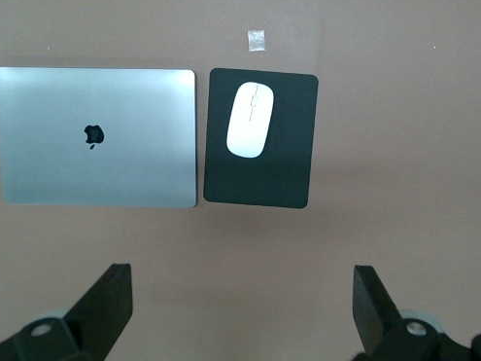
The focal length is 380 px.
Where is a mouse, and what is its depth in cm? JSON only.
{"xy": [252, 108], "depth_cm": 57.0}
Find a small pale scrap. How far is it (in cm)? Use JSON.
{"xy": [257, 35], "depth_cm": 55.7}
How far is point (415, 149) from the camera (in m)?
0.577
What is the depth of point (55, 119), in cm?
56.6
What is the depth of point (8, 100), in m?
0.564
